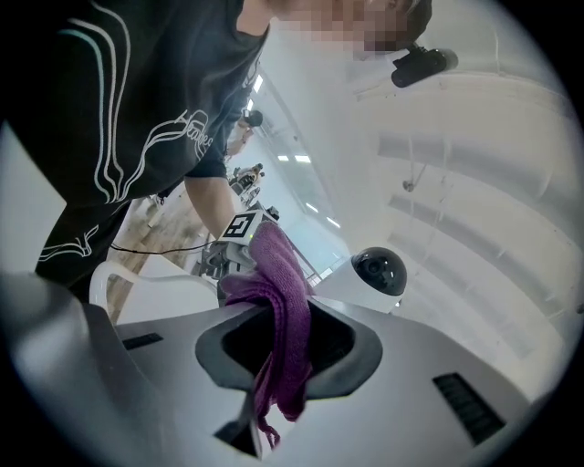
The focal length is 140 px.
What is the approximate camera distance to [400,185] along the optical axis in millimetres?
2805

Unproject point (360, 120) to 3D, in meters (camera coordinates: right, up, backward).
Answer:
(1.353, 2.163, -2.137)

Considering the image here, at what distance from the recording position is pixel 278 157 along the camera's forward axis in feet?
21.686

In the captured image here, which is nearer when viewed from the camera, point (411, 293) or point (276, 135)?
point (411, 293)

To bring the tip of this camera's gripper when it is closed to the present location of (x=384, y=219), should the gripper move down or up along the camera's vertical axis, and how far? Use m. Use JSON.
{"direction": "up", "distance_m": 0.395}

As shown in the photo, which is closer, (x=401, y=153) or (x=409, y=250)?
(x=401, y=153)

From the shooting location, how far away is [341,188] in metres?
2.948

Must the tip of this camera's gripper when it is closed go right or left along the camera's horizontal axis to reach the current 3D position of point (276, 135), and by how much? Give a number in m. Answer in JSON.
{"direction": "left", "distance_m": 0.747}

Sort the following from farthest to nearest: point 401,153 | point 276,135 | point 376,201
1. point 276,135
2. point 376,201
3. point 401,153

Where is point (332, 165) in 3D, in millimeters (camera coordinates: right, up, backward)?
(803, 1292, -2562)

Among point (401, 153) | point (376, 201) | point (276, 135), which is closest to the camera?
point (401, 153)

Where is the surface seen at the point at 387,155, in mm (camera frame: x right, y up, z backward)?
(2046, 1606, -2413)

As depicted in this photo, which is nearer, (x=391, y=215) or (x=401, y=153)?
(x=401, y=153)

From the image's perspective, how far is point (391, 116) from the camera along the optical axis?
1677 millimetres

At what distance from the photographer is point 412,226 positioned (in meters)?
3.139

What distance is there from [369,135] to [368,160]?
55.1 cm

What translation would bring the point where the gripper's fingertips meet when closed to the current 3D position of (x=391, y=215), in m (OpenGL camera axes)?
(3.051, 0.486, -3.612)

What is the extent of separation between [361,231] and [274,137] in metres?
5.849

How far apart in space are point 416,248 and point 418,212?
4.292 ft

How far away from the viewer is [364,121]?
7.072ft

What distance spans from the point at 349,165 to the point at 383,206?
2.017 meters

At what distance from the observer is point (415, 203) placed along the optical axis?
2.675m

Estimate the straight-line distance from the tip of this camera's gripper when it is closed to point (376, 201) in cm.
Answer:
425.6

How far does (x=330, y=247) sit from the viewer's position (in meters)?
6.979

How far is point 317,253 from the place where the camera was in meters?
6.879

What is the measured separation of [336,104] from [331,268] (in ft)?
20.567

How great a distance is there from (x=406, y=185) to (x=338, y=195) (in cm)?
149.9
